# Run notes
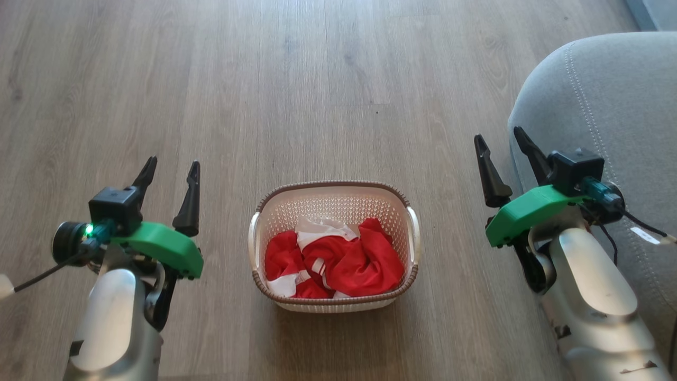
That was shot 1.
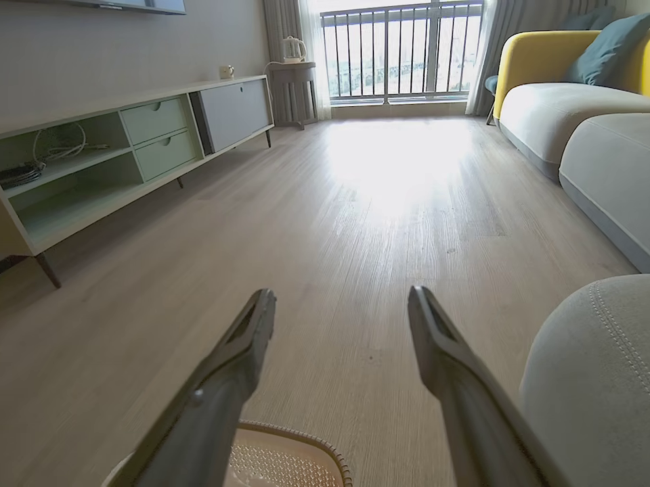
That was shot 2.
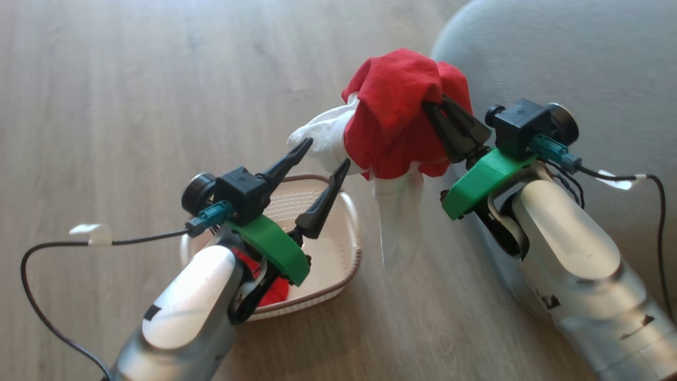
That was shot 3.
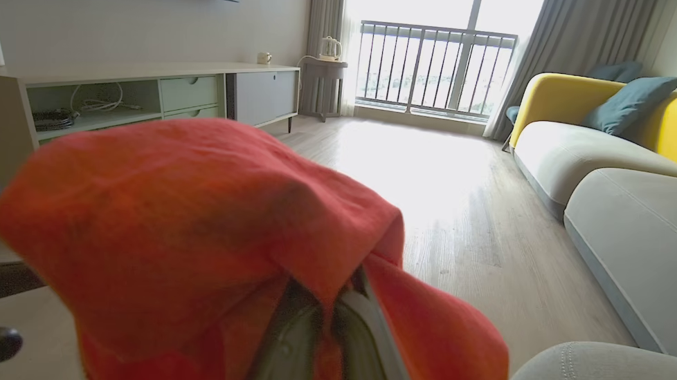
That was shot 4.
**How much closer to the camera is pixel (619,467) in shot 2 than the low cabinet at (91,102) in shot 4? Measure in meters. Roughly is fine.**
1.1 m

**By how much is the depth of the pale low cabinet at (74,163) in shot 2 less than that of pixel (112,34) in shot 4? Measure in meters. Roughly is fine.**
0.3 m

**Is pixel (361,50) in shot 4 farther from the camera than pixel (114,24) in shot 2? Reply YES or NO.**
YES

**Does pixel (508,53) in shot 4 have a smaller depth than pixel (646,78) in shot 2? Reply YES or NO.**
NO

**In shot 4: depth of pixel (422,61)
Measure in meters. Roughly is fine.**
3.7 m

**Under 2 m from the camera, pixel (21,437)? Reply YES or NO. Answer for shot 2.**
YES

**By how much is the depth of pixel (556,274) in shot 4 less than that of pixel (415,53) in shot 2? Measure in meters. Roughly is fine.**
2.2 m

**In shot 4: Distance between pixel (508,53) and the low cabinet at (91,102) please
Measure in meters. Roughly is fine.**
3.6 m

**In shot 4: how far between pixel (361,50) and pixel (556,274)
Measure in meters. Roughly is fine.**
3.2 m

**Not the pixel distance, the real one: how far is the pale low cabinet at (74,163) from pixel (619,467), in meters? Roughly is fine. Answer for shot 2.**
1.6 m

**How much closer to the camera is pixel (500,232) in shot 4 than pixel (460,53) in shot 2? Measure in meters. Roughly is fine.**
1.8 m

